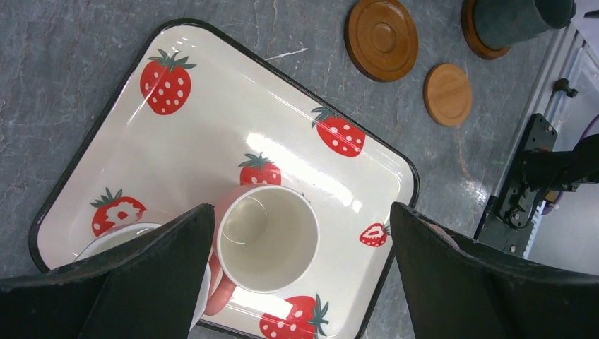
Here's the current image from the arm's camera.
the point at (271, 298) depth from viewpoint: 0.34 m
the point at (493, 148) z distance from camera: 0.49 m
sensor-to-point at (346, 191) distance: 0.38 m
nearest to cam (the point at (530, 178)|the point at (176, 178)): the point at (176, 178)
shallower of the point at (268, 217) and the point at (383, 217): the point at (268, 217)
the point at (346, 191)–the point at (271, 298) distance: 0.15 m
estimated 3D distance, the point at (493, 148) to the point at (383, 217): 0.24 m
